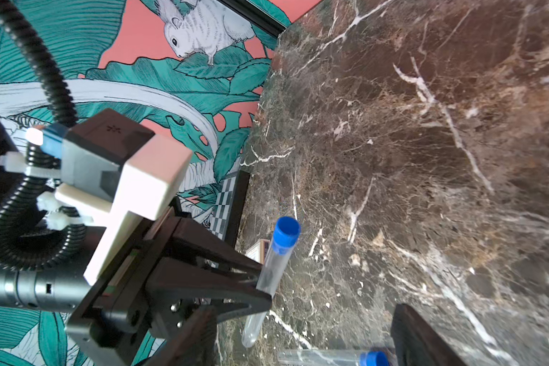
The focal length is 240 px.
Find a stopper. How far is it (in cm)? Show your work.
Location: (373, 362)
Endpoints: (359, 364), (390, 364)
Size in pixels = 390 - 359 = 31 px
Actual size ~ 2.4 cm
Distance from the camera = focal length * actual size / size in pixels = 240 * 2.4 / 31 = 18.6 cm
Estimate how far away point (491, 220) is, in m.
0.161
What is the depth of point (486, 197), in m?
0.167
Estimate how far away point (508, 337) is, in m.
0.140
